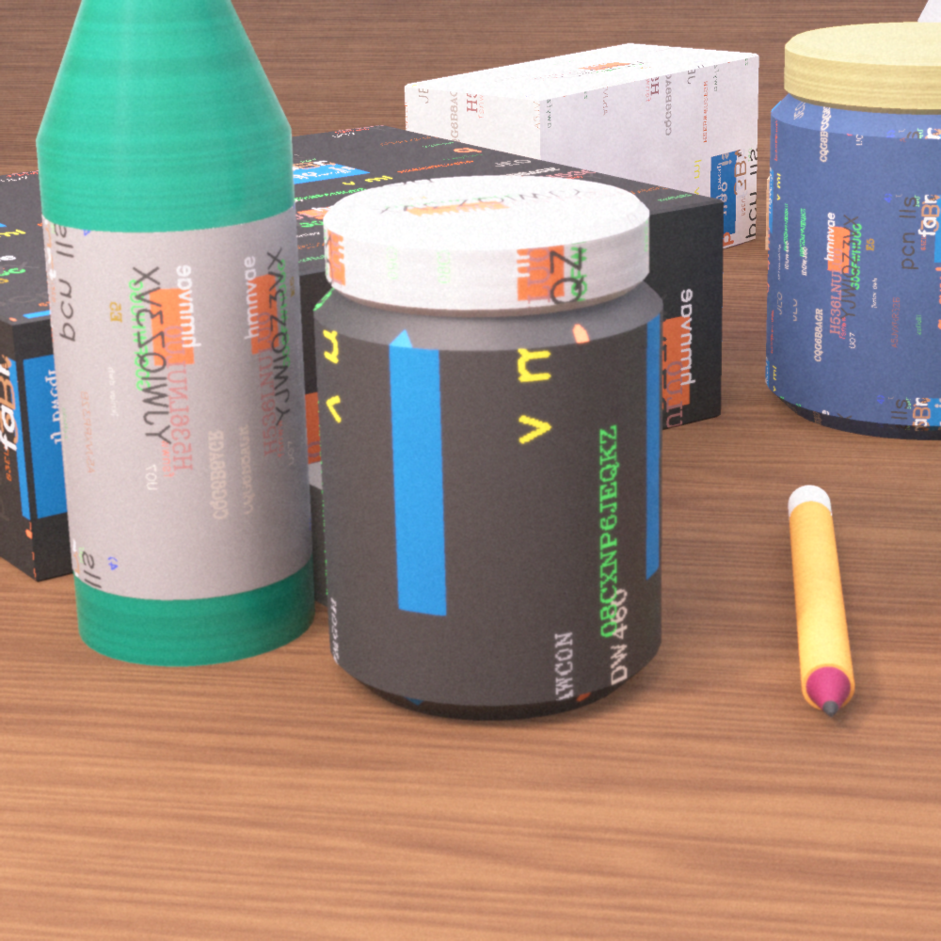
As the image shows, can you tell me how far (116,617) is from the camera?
1.471 feet

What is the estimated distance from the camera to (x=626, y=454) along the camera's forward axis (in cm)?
40.7

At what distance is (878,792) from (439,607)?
8.8cm

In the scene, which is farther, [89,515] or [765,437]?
[765,437]

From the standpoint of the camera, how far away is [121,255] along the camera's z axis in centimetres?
42.1

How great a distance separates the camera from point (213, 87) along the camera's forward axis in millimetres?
419

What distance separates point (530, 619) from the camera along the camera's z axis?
0.41 metres

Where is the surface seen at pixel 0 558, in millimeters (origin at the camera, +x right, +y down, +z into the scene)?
(-112, 21, 512)

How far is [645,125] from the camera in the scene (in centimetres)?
75.7

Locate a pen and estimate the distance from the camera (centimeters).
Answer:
[819,602], 44.6 centimeters

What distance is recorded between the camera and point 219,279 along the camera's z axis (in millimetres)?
425

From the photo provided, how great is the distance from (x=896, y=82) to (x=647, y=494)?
187mm

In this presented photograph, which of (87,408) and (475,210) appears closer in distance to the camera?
(475,210)

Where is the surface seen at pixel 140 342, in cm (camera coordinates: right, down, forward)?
(-6.5, -2.5, 42.6)

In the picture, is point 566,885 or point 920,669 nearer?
point 566,885

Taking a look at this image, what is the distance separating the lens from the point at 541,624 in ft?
1.34

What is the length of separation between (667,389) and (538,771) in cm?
21.4

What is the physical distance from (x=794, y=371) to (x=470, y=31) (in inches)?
36.73
